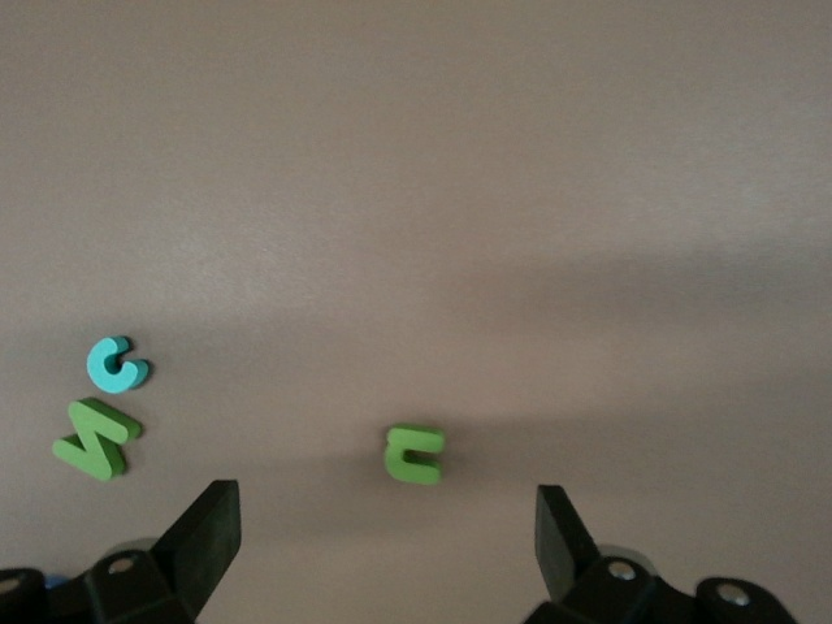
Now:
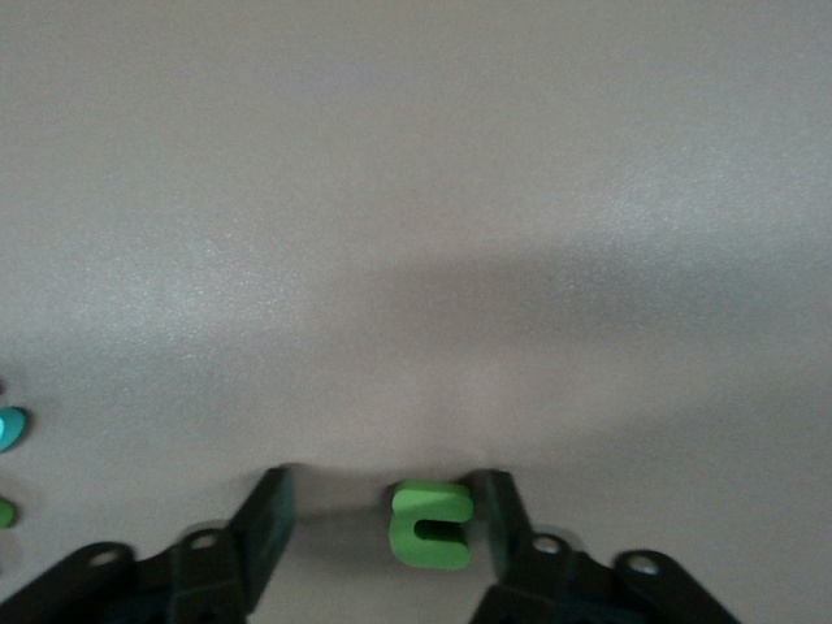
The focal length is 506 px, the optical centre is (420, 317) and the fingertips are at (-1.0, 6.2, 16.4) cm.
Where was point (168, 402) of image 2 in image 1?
[241, 362]
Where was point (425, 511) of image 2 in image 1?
[410, 444]
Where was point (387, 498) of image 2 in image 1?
[384, 432]
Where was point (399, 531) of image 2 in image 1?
[391, 455]
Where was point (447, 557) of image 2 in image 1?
[423, 475]
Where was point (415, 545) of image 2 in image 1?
[402, 466]
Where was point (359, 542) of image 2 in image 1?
[364, 461]
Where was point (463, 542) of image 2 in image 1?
[435, 467]
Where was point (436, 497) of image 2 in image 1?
[419, 435]
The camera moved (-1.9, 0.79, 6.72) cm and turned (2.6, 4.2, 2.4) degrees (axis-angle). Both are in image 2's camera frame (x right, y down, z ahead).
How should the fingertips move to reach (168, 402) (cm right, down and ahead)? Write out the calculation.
Match in image 1: (241, 362)
Lens distortion: small
Corrected for the turn = (241, 362) rotated by (-2.6, -4.2, -2.4) degrees = (200, 395)
Disparity in x = 200 − 168 = 32 px
Pixels from centre = 200 − 420 = -220 px
Depth = (focal length × move right − pixels from centre × move ahead) / disparity = (506 × (-1.9) − (-220) × 6.72) / 32 = (-961.4 − (-1478.4)) / 32 = 517 / 32 = 16.2 cm
Right of the camera = (x − centre x) × depth / focal length = (168 − 420) × 16.2 / 506 = -8.1 cm
Down from the camera = (y − centre y) × depth / focal length = (402 − 317) × 16.2 / 506 = 2.7 cm
Offset = (right, down, depth) − fingertips = (-8.1, 2.7, 16.2) − (-1.0, 6.2, 16.4) = (-7.1, -3.5, -0.2) cm
Between the fingers? no
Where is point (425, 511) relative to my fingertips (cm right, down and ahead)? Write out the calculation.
Match in image 1: (410, 444)
Lens distortion: small
Corrected for the turn = (410, 444) rotated by (-2.6, -4.2, -2.4) degrees = (378, 470)
Disparity in x = 378 − 425 = -47 px
Pixels from centre = 378 − 420 = -42 px
Depth = (focal length × move right − pixels from centre × move ahead) / disparity = (506 × (-1.9) − (-42) × 6.72) / (-47) = (-961.4 − (-282.24)) / (-47) = -679.16 / (-47) = 14.5 cm
Right of the camera = (x − centre x) × depth / focal length = (425 − 420) × 14.5 / 506 = 0.1 cm
Down from the camera = (y − centre y) × depth / focal length = (511 − 317) × 14.5 / 506 = 5.6 cm
Offset = (right, down, depth) − fingertips = (0.1, 5.6, 14.5) − (-1.0, 6.2, 16.4) = (1.1, -0.6, -1.9) cm
Between the fingers? yes
